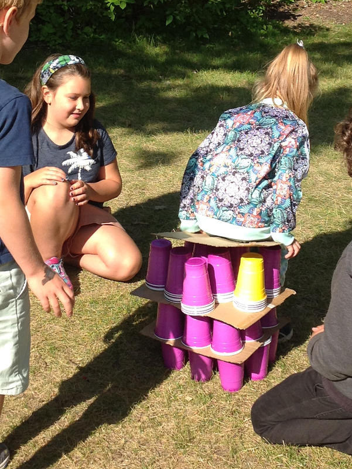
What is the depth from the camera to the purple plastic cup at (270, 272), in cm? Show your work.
Opposite edges: (269, 247), (275, 296)
True span across the line of sight: about 24.0 cm
Span in pixels = sqrt((275 - 269)^2 + (296 - 247)^2) = 49 px
Focal length: about 690 px
Depth = focal length * true span / span in pixels = 690 * 24.0 / 49 = 338.0 cm
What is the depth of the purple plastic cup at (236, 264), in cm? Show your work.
Opposite edges: (247, 247), (235, 277)
True span across the line of sight: about 16.5 cm
Span in pixels = sqrt((247 - 235)^2 + (277 - 247)^2) = 32 px
Depth = focal length * true span / span in pixels = 690 * 16.5 / 32 = 355.8 cm
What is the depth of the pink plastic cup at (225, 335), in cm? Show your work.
Opposite edges: (222, 322), (222, 355)
True span across the line of sight: about 15.0 cm
Span in pixels = 355 - 322 = 33 px
Depth = focal length * true span / span in pixels = 690 * 15.0 / 33 = 313.6 cm
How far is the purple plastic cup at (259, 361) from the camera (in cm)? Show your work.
Opposite edges: (265, 339), (261, 379)
True span across the line of sight: about 19.4 cm
Span in pixels = sqrt((265 - 261)^2 + (379 - 339)^2) = 40 px
Depth = focal length * true span / span in pixels = 690 * 19.4 / 40 = 334.6 cm
